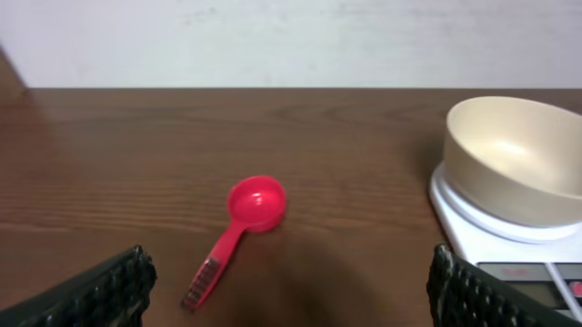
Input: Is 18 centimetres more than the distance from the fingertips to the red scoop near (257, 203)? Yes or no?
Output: No
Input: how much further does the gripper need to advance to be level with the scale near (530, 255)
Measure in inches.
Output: 5.7 inches
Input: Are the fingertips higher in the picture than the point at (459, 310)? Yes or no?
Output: Yes
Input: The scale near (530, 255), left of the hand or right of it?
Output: Right
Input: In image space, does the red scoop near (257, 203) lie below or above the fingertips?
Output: Above
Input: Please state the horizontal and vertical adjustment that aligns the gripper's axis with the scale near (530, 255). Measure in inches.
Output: Right 9.1 inches, down 5.2 inches
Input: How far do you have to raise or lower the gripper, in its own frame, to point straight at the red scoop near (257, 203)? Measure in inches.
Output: Down 4.8 inches
